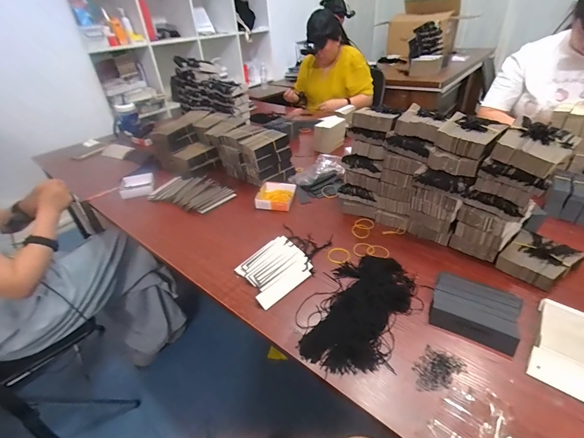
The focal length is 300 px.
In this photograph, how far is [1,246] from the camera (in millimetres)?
835

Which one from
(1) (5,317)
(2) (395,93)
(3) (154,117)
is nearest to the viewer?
(1) (5,317)

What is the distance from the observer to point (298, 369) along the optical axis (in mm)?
1156

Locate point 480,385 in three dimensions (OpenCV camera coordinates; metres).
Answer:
(0.275, 0.243, 0.437)

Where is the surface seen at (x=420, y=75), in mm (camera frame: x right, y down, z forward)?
(873, -975, 2024)

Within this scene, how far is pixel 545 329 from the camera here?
468 mm

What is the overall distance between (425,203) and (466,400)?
39.0 cm

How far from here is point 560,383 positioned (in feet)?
1.392

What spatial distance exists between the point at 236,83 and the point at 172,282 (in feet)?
2.961

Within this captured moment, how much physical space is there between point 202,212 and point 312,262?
37.9 centimetres

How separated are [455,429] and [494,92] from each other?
1281 mm

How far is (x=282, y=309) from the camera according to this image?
1.867ft

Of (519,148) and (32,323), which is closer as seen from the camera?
(519,148)

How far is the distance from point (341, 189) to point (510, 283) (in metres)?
0.430

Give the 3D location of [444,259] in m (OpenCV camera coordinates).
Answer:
(0.342, 0.091, 0.669)

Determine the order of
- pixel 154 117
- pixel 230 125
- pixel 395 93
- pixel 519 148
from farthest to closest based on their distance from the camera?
pixel 154 117 > pixel 395 93 > pixel 230 125 > pixel 519 148

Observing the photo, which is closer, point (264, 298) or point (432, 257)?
point (264, 298)

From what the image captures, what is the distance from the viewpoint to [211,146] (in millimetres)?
1123

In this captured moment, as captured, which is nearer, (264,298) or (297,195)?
(264,298)

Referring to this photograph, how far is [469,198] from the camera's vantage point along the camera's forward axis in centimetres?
61.6

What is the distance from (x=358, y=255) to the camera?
685 mm

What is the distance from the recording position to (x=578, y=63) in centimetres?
101.5

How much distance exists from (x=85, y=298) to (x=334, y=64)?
168.9cm
